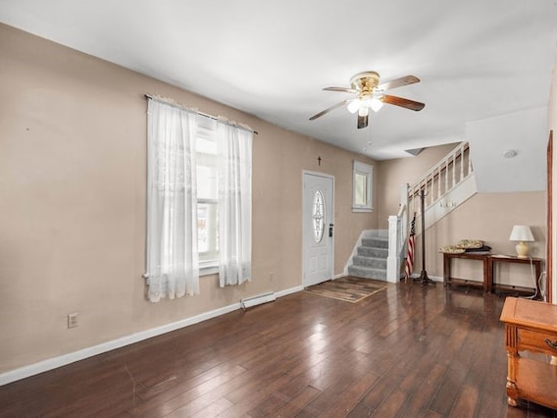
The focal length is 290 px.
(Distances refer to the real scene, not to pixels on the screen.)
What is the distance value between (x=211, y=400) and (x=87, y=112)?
8.77ft

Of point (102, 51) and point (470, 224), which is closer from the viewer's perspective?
point (102, 51)

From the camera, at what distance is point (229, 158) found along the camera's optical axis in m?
3.79

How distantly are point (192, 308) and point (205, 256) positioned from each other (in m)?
0.63

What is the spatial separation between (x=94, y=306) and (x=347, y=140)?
4.70m

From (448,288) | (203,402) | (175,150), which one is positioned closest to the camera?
(203,402)

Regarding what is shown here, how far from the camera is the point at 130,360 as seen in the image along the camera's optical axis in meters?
2.62

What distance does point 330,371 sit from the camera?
2.37 meters

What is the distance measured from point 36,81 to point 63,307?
1.92m

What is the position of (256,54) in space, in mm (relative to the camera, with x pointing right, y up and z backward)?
(-198, 1406, -2631)

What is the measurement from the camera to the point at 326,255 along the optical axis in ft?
18.5

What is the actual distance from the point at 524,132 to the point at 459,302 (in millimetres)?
2667

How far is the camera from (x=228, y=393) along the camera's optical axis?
2.10m

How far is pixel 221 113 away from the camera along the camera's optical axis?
3.82 meters

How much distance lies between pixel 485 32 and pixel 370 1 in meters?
1.05

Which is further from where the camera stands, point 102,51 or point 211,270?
point 211,270

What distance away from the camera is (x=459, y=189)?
209 inches

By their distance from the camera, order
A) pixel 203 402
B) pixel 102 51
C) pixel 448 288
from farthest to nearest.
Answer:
1. pixel 448 288
2. pixel 102 51
3. pixel 203 402

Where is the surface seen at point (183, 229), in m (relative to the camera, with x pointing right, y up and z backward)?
(-1.05, -0.23, -3.26)

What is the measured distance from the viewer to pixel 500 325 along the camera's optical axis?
10.8 ft

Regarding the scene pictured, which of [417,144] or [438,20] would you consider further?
[417,144]

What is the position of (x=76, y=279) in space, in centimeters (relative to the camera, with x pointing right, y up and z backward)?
(-180, -63, -264)

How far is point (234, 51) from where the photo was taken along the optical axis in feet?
8.49
